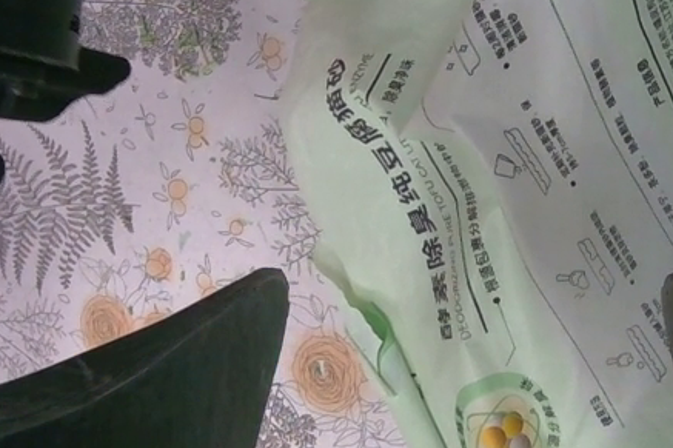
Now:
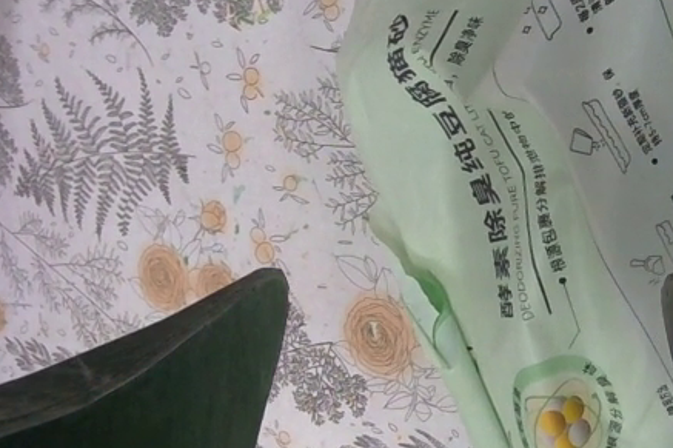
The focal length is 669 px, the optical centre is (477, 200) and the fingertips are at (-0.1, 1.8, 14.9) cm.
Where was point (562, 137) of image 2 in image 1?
[488, 163]
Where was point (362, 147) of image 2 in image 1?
[305, 186]
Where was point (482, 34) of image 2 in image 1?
[414, 75]
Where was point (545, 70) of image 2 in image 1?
[469, 102]
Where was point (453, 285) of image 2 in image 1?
[395, 314]
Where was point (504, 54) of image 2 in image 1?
[432, 90]
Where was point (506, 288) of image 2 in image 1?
[445, 311]
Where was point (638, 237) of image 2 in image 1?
[562, 254]
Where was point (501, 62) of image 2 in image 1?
[429, 97]
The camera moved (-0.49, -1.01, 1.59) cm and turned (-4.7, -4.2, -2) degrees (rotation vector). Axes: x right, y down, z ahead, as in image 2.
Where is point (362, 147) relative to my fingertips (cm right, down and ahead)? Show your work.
In image 1: (305, 186)
Lens distortion: small
Without the rotation = (305, 186) rotated by (4.7, 4.2, 2) degrees = (357, 126)
Disparity in y = 126 - 147 = -21 px
Pixels from centre = 126 - 200 = -74 px
Depth = (focal length × move down - pixels from centre × move ahead) / disparity = (669 × (-1.01) - (-74) × 1.59) / (-21) = (-675.69 - (-117.66)) / (-21) = -558.03 / (-21) = 26.6 cm
Right of the camera = (x - centre x) × depth / focal length = (362 - 477) × 26.6 / 669 = -4.6 cm
Down from the camera = (y - centre y) × depth / focal length = (147 - 200) × 26.6 / 669 = -2.1 cm
From the fingertips = (right, down, depth) - fingertips = (-4.6, -2.1, 26.6) - (-0.1, 1.8, 14.9) = (-4.5, -3.9, 11.7) cm
Between the fingers? no
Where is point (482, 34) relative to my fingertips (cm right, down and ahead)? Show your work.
In image 1: (414, 75)
Lens distortion: small
Without the rotation = (414, 75) rotated by (4.7, 4.2, 2) degrees = (468, 16)
Disparity in y = 16 - 34 = -18 px
Pixels from centre = 16 - 200 = -184 px
Depth = (focal length × move down - pixels from centre × move ahead) / disparity = (669 × (-1.01) - (-184) × 1.59) / (-18) = (-675.69 - (-292.56)) / (-18) = -383.13 / (-18) = 21.3 cm
Right of the camera = (x - centre x) × depth / focal length = (482 - 477) × 21.3 / 669 = 0.2 cm
Down from the camera = (y - centre y) × depth / focal length = (34 - 200) × 21.3 / 669 = -5.3 cm
From the fingertips = (right, down, depth) - fingertips = (0.2, -5.3, 21.3) - (-0.1, 1.8, 14.9) = (0.3, -7.1, 6.4) cm
Between the fingers? no
